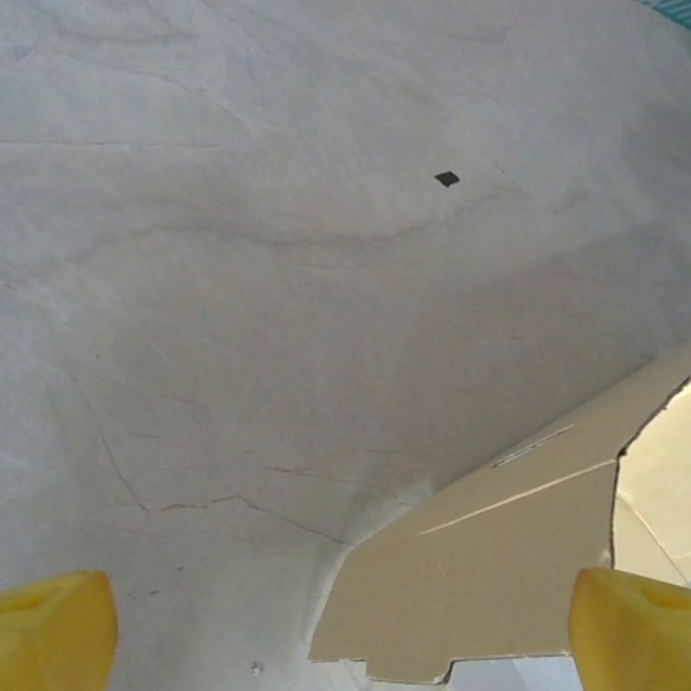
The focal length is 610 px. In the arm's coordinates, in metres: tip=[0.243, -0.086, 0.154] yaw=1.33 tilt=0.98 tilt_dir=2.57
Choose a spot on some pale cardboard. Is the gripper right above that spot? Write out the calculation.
Pale cardboard: at (464, 578)
Going straight down, the gripper lands at: (166, 639)
Error right in the picture ≈ 0.055 m
Error up in the picture ≈ 0.011 m
Picture right, in the arm's axes = (cos(yaw), sin(yaw)) = (cos(1.33), sin(1.33)) = (0.238, 0.971)
Picture up, in the arm's axes = (-sin(yaw), cos(yaw)) = (-0.971, 0.238)
Move = error right · picture right + error up · picture up = 0.055 · (0.238, 0.971) + 0.011 · (-0.971, 0.238) = (0.002, 0.056) m
New position = tip + move = (0.243, -0.086) + (0.002, 0.056) = (0.245, -0.030) m
Length of the move = √(0.002² + 0.056²) = 0.056 m
Lined up (within 0.02 m)? 0.056 ≥ 0.02, so no
